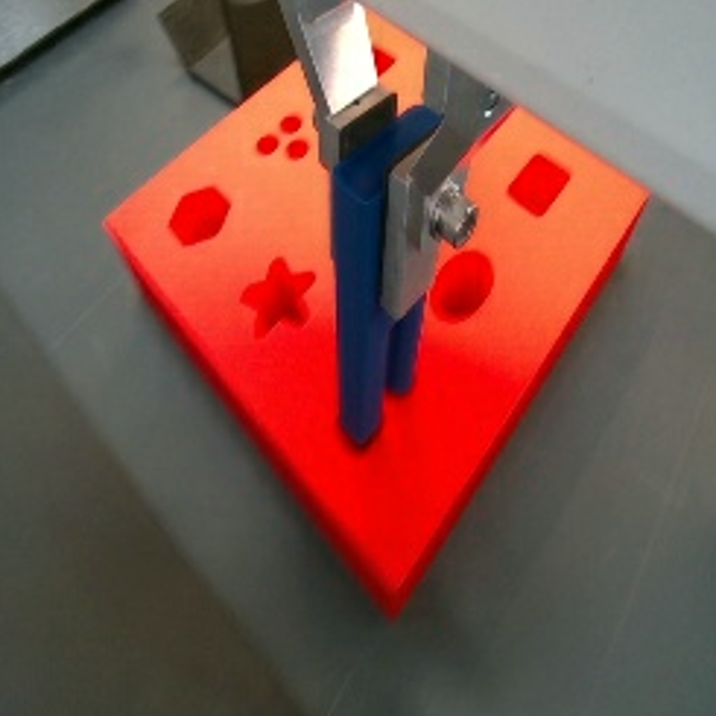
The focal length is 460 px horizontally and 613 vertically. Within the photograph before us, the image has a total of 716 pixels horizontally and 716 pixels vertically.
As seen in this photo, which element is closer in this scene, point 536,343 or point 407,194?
point 407,194

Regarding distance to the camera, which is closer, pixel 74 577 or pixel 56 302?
pixel 74 577

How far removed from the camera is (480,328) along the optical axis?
22.4 centimetres

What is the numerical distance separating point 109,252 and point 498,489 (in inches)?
11.35

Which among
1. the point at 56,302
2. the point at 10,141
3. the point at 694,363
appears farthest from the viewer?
the point at 10,141

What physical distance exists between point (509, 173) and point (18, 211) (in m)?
0.36

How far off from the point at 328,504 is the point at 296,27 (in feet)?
0.44

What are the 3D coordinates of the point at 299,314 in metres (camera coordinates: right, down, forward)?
(-0.032, -0.018, 0.254)

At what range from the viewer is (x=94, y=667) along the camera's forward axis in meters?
0.17

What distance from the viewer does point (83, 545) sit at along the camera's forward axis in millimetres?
202

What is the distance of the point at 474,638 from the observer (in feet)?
0.70

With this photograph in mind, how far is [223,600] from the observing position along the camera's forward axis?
0.736 feet

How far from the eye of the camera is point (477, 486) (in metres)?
0.24

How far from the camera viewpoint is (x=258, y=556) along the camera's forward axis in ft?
0.76

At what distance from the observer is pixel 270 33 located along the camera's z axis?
0.36 m

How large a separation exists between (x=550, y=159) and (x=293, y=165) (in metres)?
0.15

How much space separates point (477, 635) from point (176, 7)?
43.4 centimetres

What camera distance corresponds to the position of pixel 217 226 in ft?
0.96

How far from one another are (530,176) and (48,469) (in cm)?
29.3

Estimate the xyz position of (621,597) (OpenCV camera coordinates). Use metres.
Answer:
(0.125, 0.086, 0.218)

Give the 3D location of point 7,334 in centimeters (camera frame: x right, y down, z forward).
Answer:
(-22.0, -1.1, 28.1)

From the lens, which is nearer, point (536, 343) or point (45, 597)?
point (45, 597)

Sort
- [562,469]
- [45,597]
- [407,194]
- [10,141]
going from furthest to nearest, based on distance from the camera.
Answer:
[10,141] → [562,469] → [45,597] → [407,194]
